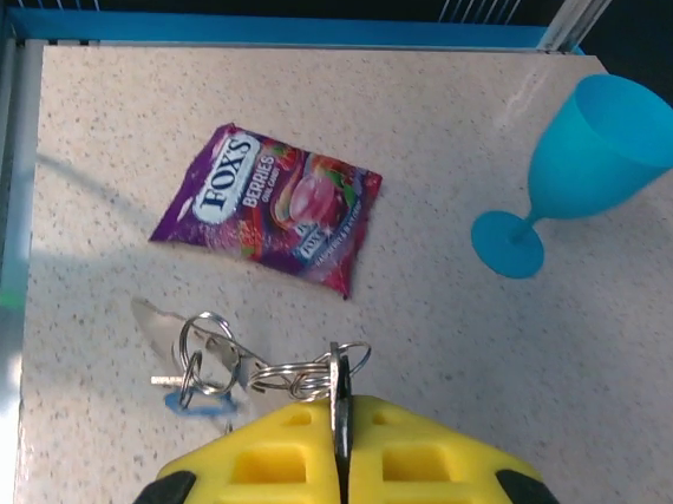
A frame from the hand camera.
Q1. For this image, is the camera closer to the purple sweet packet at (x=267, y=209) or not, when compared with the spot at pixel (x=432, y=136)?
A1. Yes.

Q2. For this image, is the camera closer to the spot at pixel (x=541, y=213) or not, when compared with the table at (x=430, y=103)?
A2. Yes.

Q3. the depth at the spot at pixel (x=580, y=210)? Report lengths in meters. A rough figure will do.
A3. Approximately 0.34 meters.

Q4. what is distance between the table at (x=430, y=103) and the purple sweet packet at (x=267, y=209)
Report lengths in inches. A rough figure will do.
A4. Approximately 10 inches.

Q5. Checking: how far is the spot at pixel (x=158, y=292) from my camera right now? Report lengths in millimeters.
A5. It's roughly 349 millimeters from the lens.

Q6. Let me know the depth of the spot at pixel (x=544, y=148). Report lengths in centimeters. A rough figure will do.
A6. The depth is 33 centimeters.

